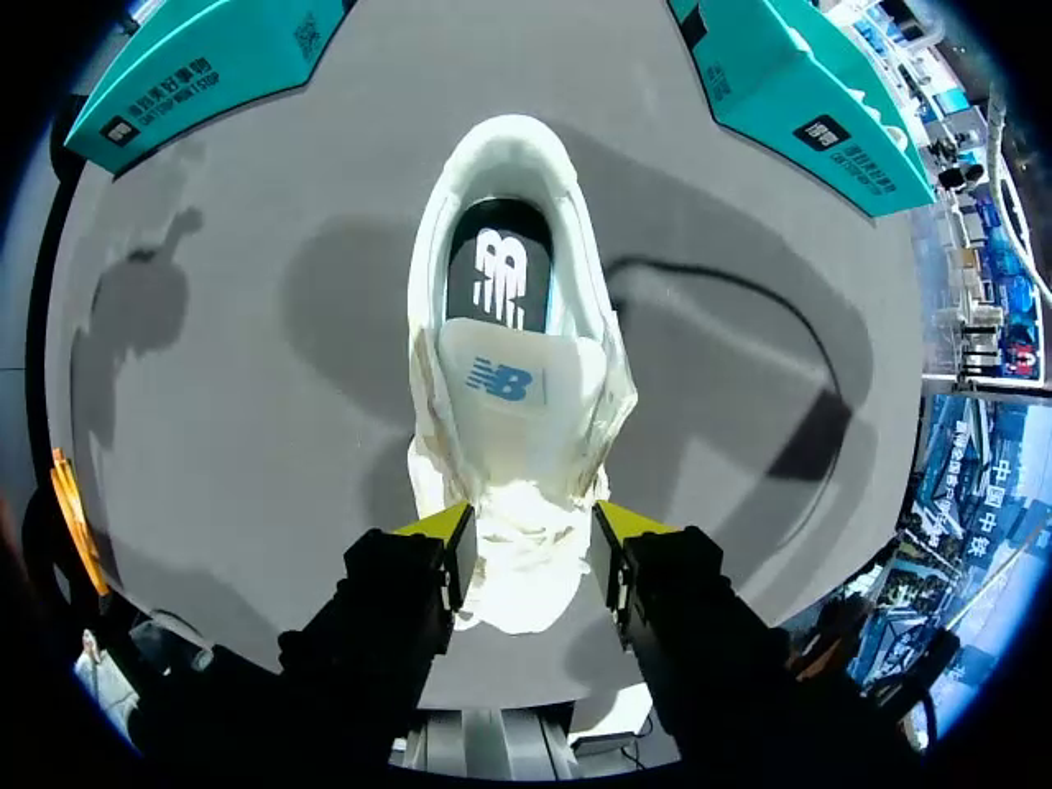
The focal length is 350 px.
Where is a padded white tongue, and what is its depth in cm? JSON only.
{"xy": [549, 393], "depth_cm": 13.0}
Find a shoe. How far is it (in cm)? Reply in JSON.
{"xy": [520, 378], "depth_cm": 13.0}
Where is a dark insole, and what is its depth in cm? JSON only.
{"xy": [498, 280], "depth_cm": 18.5}
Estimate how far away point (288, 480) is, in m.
0.204
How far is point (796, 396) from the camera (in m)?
0.276
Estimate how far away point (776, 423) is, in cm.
27.2
